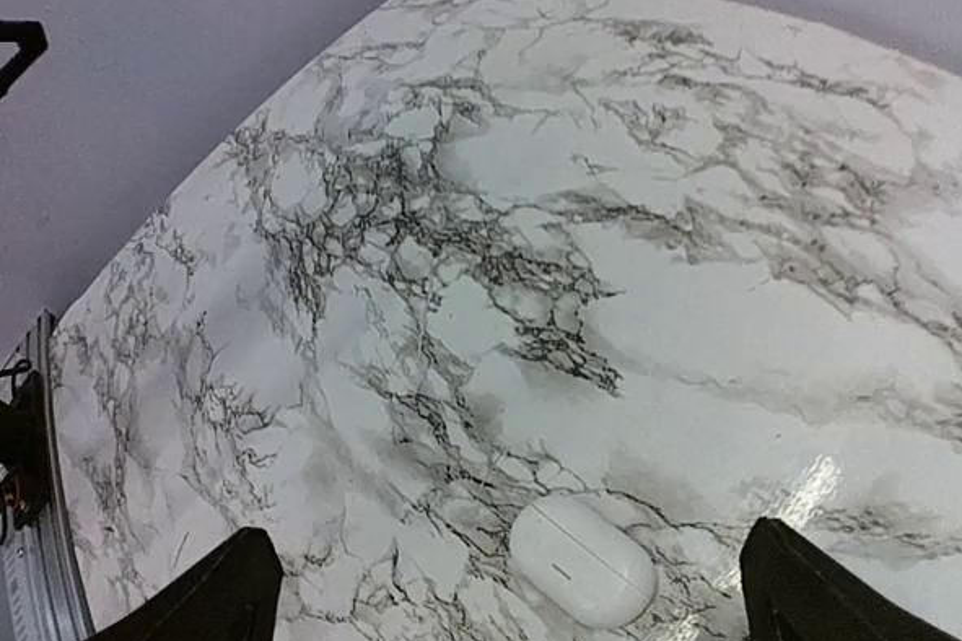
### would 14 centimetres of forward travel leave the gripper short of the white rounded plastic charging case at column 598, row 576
No.

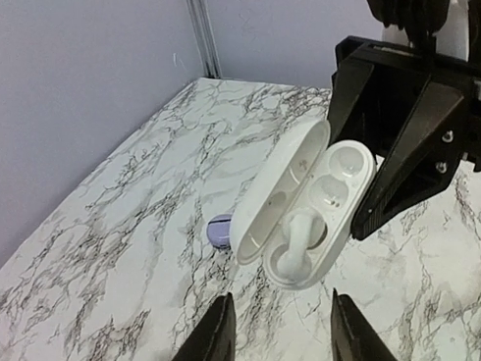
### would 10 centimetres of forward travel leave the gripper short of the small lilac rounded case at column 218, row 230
Yes.

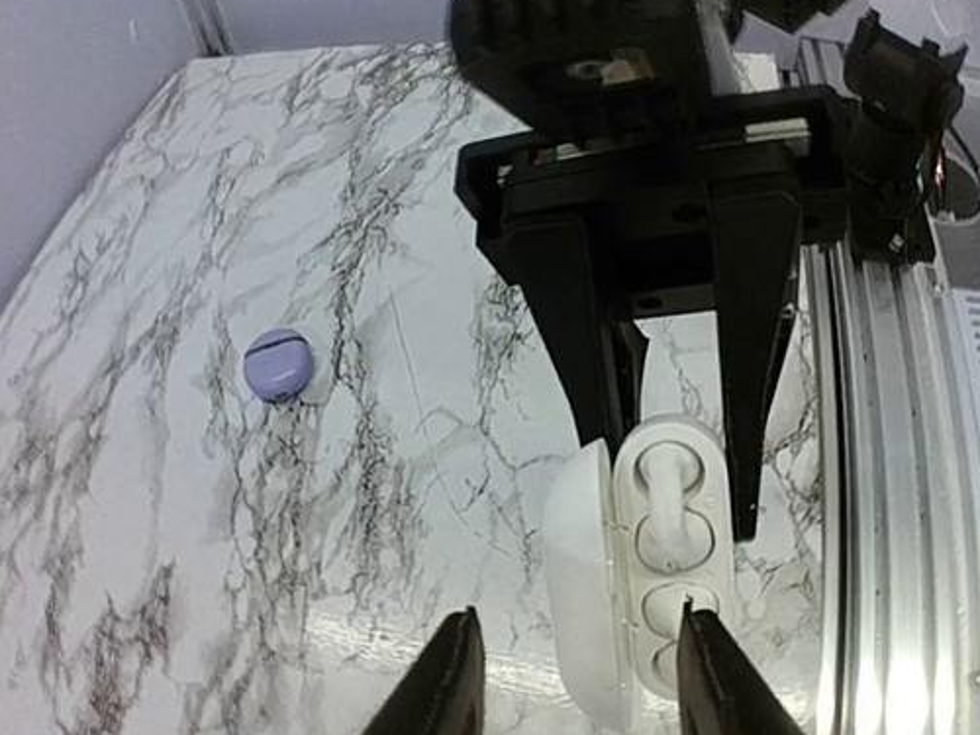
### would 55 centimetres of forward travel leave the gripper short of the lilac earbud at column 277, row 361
No.

